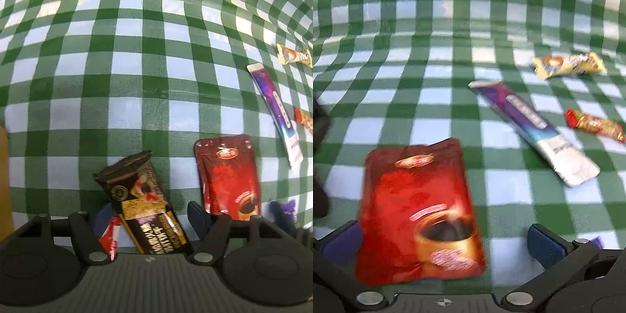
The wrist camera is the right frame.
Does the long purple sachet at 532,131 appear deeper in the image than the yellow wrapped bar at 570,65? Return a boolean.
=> false
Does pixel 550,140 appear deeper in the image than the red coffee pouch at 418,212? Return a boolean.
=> true
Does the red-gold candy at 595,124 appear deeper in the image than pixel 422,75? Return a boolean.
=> false
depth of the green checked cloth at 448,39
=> The green checked cloth at 448,39 sits about 0.366 metres away.
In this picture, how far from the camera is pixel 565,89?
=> 0.301 metres from the camera.
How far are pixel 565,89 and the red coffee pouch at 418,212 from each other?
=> That's roughly 0.244 metres.
